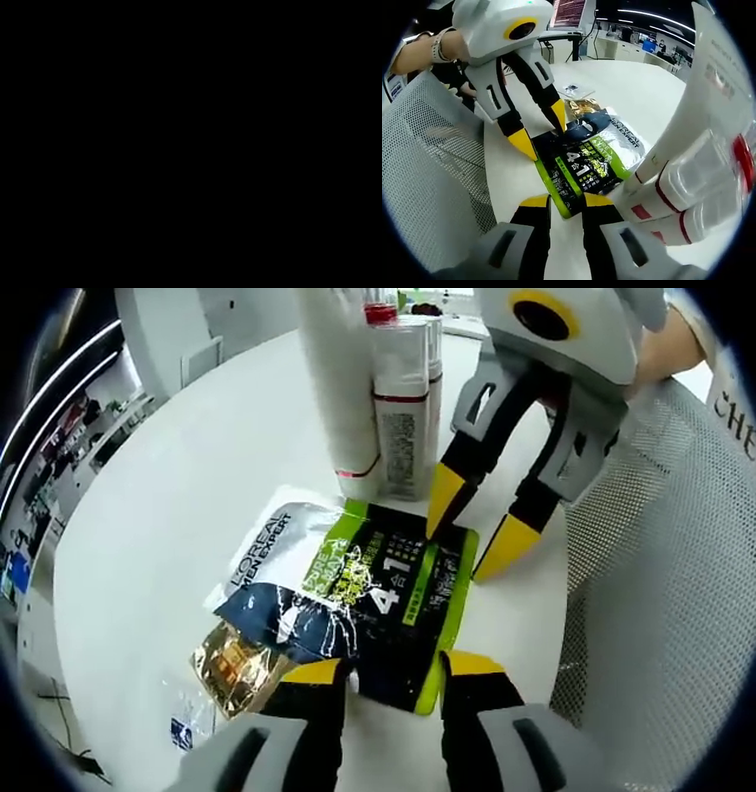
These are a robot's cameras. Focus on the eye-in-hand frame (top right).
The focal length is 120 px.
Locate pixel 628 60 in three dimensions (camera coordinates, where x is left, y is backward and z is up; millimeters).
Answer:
(-1255, -1900, 1641)

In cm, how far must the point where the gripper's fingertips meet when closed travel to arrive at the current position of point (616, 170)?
5.2

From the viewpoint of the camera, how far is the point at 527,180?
13.4cm

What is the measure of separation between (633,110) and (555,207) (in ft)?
0.738

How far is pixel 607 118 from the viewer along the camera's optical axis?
0.651 ft

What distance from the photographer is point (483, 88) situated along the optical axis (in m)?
0.089

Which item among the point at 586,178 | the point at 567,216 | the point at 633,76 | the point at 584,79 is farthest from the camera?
the point at 633,76

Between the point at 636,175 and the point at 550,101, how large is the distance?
128 mm

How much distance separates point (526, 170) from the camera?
0.465 feet

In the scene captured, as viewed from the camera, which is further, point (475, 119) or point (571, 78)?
point (571, 78)

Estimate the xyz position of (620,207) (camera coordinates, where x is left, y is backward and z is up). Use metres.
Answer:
(-0.056, -0.108, -0.071)

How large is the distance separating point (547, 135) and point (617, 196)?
12.2 centimetres

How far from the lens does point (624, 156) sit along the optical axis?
0.490 feet

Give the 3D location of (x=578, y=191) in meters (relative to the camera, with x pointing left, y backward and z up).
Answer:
(-0.011, -0.124, -0.055)

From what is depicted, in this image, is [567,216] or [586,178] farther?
[586,178]

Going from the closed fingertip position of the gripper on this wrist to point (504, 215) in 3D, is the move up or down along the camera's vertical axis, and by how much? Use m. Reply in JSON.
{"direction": "down", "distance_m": 0.027}

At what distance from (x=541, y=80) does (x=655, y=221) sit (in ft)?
0.706

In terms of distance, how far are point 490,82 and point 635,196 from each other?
0.508 ft

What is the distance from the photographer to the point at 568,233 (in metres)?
0.097

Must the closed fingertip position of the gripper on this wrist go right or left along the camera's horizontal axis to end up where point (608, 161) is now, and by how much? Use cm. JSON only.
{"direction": "right", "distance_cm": 3.9}

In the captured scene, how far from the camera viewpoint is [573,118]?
19.9 cm

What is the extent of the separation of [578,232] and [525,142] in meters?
0.110

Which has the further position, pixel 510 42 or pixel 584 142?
pixel 584 142

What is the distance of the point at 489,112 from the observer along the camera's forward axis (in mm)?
98

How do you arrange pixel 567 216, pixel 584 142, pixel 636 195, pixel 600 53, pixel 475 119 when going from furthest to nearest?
pixel 600 53 → pixel 475 119 → pixel 584 142 → pixel 567 216 → pixel 636 195

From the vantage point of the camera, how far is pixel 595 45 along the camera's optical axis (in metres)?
2.450

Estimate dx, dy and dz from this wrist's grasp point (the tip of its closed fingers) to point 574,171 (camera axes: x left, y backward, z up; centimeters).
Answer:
(0.2, -1.1, 1.9)
